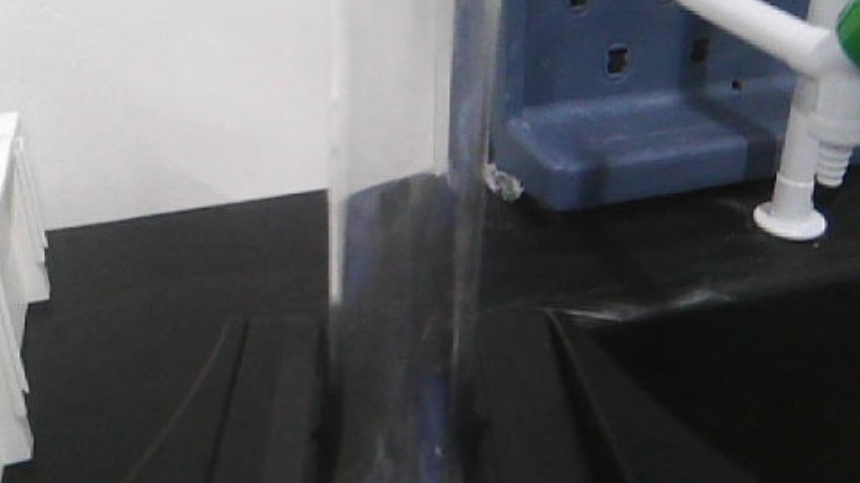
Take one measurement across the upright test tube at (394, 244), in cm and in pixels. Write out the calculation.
Real span ≈ 1.7 cm
Edges: (329, 244), (480, 244)
Span in pixels = 480 - 329 = 151 px
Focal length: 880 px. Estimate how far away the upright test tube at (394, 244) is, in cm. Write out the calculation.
Distance = focal length × real span / span in pixels = 880 × 1.7 / 151 = 9.9 cm
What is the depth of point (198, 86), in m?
0.604
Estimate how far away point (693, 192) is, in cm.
62.7
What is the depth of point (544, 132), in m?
0.621
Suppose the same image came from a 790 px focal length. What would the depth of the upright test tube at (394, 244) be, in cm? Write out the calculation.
Distance = focal length × real span / span in pixels = 790 × 1.7 / 151 = 8.9 cm
